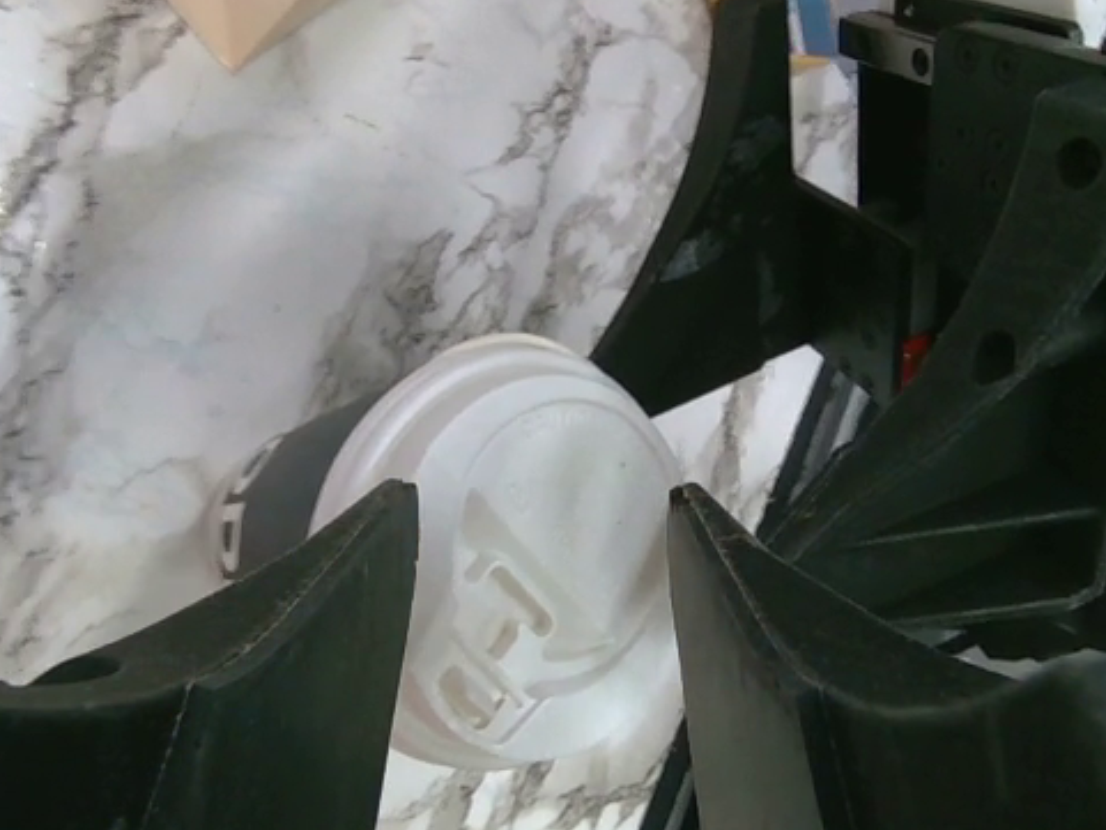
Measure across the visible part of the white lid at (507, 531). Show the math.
True span ≈ 8.6 cm
Endpoints: (442, 355), (588, 745)
Apparent span = √((588 - 442)² + (745 - 355)²) = 416 px
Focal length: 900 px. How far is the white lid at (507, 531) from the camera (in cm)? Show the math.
Distance from the camera = focal length · true span / apparent span = 900 · 8.6 / 416 = 18.6 cm
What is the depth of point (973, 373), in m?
0.152
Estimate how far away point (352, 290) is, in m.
0.301
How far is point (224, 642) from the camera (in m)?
0.082
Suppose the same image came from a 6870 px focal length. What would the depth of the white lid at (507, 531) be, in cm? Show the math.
Distance from the camera = focal length · true span / apparent span = 6870 · 8.6 / 416 = 142.0 cm
